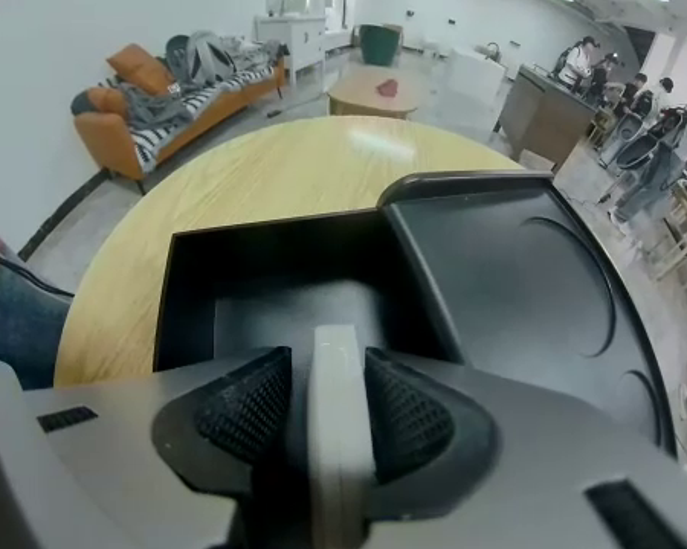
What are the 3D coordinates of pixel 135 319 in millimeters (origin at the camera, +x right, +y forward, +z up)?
(-157, 140, -41)

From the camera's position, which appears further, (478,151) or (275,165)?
(478,151)

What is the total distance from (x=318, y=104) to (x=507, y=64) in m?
6.227

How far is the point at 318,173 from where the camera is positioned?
0.227 metres

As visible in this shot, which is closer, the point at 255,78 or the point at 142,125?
the point at 142,125

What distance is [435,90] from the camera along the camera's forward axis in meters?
2.734

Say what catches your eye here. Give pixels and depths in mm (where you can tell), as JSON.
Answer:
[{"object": "black container", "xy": [188, 285]}, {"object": "tabletop", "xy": [274, 177], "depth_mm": 217}, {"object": "upright pale remote control", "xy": [335, 452]}]

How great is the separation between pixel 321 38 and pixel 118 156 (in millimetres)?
3296

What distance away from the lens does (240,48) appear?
1358 millimetres

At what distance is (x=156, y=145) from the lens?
1.046 meters

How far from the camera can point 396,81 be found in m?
1.101

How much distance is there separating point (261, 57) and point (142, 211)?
8.034 feet

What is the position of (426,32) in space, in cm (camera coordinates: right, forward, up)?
(228.8, 382.2, 592.5)

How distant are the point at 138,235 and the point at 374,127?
1.059 feet

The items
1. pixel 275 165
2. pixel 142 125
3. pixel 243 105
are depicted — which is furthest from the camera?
pixel 243 105

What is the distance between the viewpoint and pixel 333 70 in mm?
2755

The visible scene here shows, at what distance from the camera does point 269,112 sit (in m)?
1.849

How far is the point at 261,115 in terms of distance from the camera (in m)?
1.810
